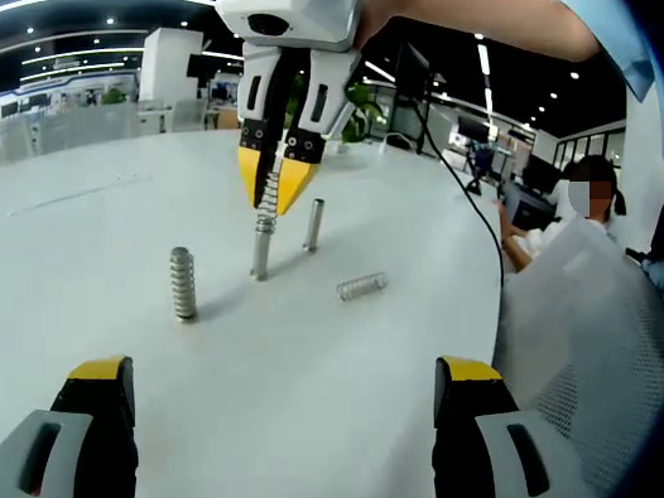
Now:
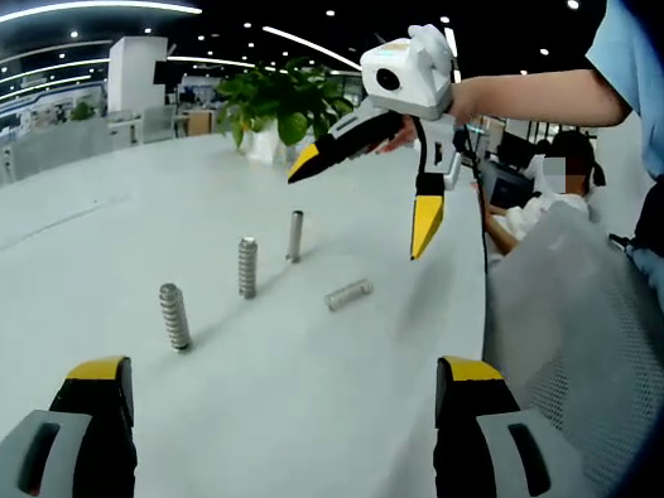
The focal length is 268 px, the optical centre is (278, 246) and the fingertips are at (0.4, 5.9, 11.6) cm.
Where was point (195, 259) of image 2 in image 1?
[210, 238]
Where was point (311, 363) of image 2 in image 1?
[316, 349]
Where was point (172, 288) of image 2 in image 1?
[184, 251]
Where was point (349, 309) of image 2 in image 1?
[361, 301]
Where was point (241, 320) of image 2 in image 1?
[251, 301]
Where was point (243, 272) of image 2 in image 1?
[256, 253]
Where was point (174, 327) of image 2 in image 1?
[181, 293]
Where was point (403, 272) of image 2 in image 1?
[418, 272]
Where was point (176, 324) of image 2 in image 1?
[183, 290]
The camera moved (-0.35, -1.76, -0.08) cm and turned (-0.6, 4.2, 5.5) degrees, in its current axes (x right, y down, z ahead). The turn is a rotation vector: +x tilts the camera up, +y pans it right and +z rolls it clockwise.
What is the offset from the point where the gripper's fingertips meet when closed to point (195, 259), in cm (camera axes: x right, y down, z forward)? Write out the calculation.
Same point in image 1: (210, 238)
Lens distortion: small
Corrected for the turn = (210, 238) rotated by (0.6, -4.2, -5.5) degrees = (188, 243)
Disparity in y = 243 - 259 = -16 px
Pixels from centre = 243 - 246 = -3 px
Depth = (focal length * move down - pixels from centre * move ahead) / disparity = (268 * (-1.76) - (-3) * (-0.08)) / (-16) = (-471.68 - 0.24) / (-16) = -471.92 / (-16) = 29.5 cm
Right of the camera ~ -9.6 cm
Down from the camera ~ 1.5 cm
From the fingertips = (right, down, depth) - fingertips = (-9.6, 1.5, 29.5) - (0.4, 5.9, 11.6) = (-10.0, -4.4, 17.9) cm
Between the fingers? no
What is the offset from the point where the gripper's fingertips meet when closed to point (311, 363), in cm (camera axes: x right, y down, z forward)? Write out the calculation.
Same point in image 1: (316, 349)
Lens distortion: too large to triangulate
Depth ~ 18.3 cm
Right of the camera ~ 2.4 cm
Down from the camera ~ 8.7 cm
From the fingertips = (right, down, depth) - fingertips = (2.4, 8.7, 18.3) - (0.4, 5.9, 11.6) = (2.0, 2.8, 6.7) cm
Between the fingers? no
